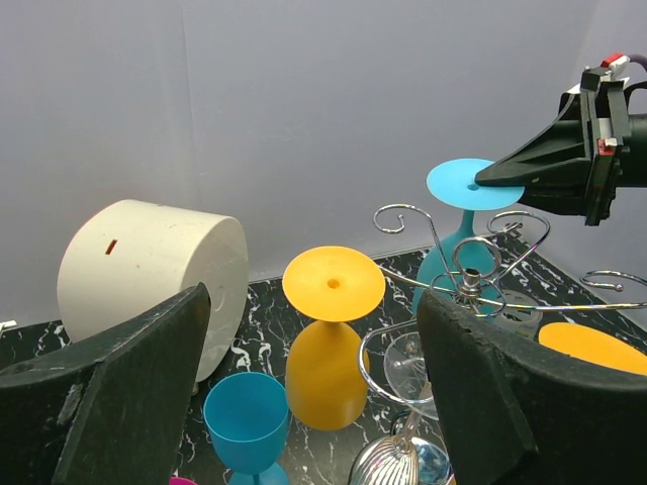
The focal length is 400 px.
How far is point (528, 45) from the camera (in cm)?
77.1
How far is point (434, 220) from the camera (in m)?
0.934
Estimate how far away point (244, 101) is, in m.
0.666
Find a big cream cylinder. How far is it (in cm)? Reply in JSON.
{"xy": [137, 253], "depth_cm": 48.4}
